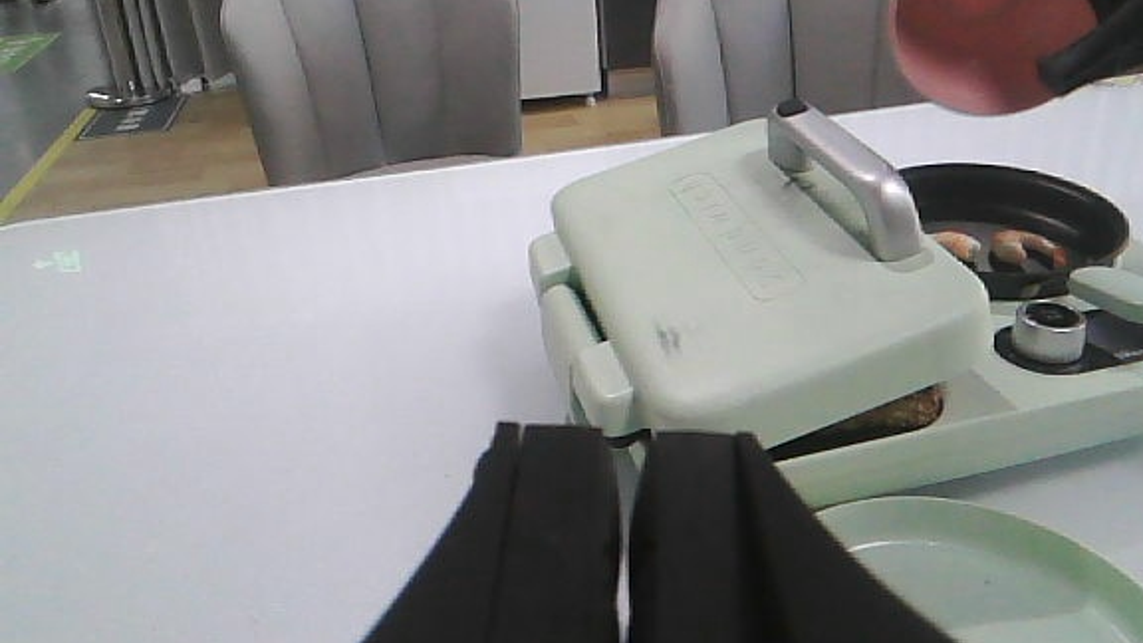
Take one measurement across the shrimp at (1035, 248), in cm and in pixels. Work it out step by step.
Physical size: about 4.4 cm
Edge pixels: (991, 245), (1064, 251)
Size in pixels = sqrt((1064 - 991)^2 + (251 - 245)^2) = 73 px
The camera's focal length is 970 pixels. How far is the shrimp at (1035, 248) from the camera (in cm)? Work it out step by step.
Depth = focal length * physical size / size in pixels = 970 * 4.4 / 73 = 58.5 cm
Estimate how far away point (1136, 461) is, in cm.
51.2
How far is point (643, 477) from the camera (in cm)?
10.9
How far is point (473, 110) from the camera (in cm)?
177.1
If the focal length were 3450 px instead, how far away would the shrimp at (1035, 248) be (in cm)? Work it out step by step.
Depth = focal length * physical size / size in pixels = 3450 * 4.4 / 73 = 207.9 cm
